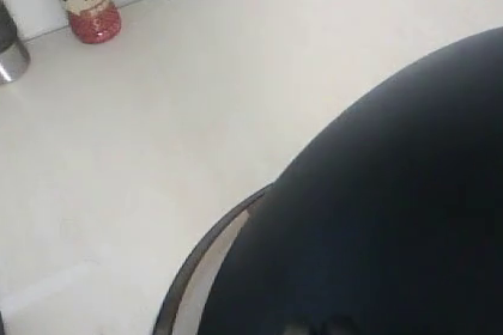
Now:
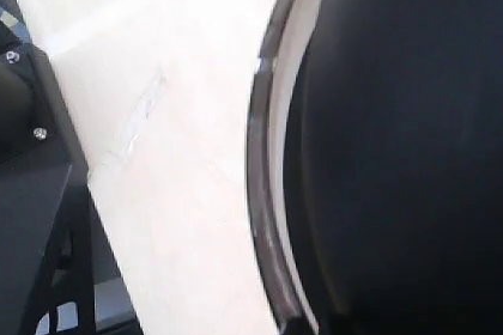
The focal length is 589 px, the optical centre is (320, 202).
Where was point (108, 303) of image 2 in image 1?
out of view
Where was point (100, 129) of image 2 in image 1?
out of view
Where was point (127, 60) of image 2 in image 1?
[72, 319]
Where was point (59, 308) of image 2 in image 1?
out of view
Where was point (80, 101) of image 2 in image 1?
out of view
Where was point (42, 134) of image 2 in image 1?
out of view
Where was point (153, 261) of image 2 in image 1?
out of view
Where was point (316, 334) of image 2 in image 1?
on the gripper
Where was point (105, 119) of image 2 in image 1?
out of view
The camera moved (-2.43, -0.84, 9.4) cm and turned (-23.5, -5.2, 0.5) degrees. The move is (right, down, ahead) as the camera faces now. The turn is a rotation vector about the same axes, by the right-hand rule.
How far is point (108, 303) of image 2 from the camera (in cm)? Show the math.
In image 1: out of view, so can't triangulate
Depth ≈ 67.1 cm
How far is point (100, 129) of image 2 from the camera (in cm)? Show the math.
In image 1: out of view, so can't triangulate
Depth ≈ 47.7 cm
